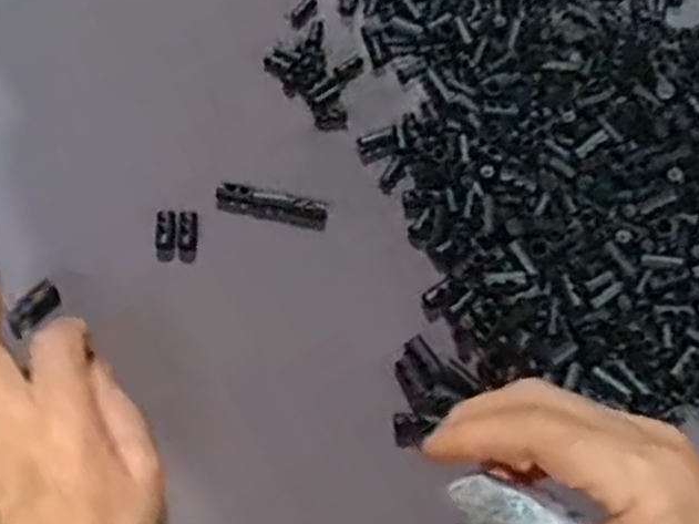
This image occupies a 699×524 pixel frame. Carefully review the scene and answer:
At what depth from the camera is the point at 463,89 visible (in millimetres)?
423

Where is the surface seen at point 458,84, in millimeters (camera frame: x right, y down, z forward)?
(56, -92, 425)

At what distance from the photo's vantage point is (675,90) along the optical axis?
1.356 feet

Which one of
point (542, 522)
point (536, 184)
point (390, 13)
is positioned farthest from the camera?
point (390, 13)

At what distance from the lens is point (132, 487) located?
313mm

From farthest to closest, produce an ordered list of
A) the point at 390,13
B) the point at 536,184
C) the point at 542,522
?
1. the point at 390,13
2. the point at 536,184
3. the point at 542,522

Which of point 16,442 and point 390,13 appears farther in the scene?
point 390,13

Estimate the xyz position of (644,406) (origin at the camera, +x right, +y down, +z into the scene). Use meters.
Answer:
(0.127, 0.062, 0.374)

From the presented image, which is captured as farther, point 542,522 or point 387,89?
point 387,89

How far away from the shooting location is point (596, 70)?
0.43 metres

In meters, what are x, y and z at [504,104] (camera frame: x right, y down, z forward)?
(0.077, -0.080, 0.416)

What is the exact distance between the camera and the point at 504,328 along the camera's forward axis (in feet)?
1.25

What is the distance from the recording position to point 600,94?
42.1cm

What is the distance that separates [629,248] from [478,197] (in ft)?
0.24

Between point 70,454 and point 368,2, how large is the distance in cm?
28.3

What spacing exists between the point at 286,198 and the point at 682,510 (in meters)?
0.21

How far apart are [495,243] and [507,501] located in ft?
0.44

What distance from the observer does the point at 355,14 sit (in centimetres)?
44.3

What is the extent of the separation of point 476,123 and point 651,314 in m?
0.12

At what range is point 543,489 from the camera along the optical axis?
0.954ft

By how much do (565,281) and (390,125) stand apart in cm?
11.5

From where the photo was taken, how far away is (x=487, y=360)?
0.38 m
